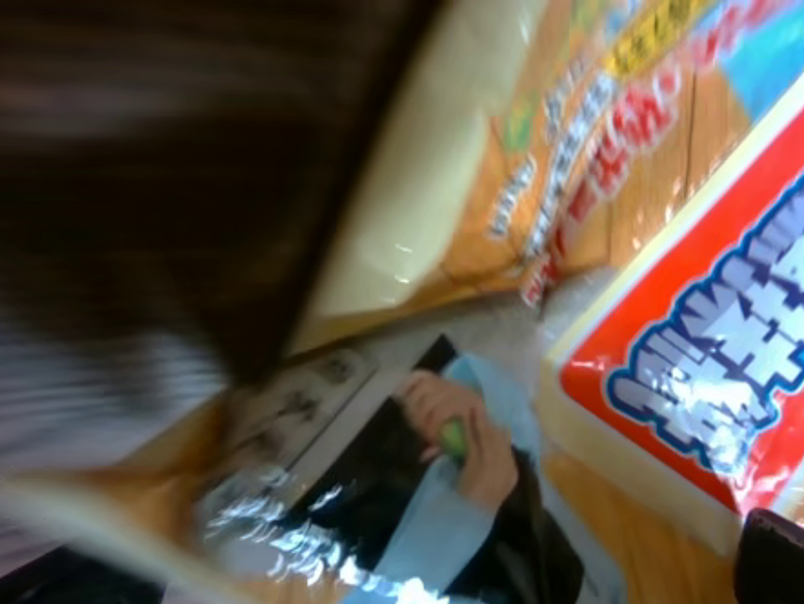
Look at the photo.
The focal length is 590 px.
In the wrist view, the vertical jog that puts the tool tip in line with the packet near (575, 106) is 2.5 inches up.
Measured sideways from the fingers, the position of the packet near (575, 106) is 0.7 inches right.
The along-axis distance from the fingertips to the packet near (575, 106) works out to 0.8 inches.
